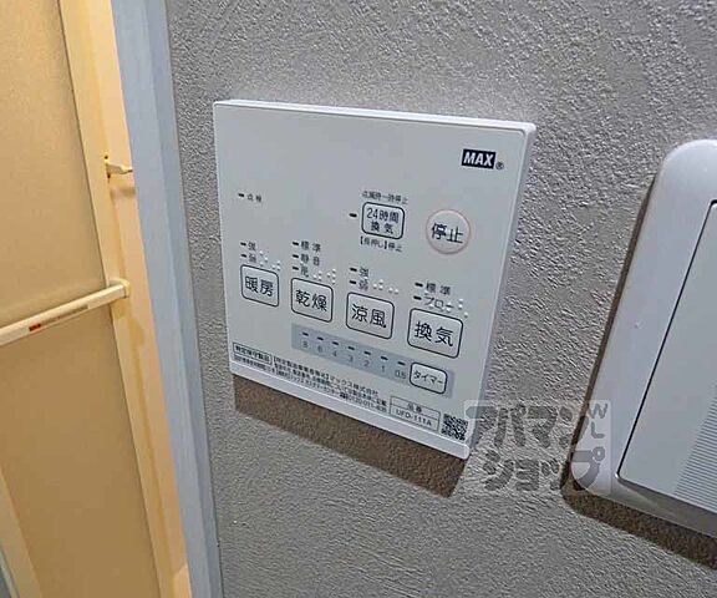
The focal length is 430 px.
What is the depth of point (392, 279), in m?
0.166
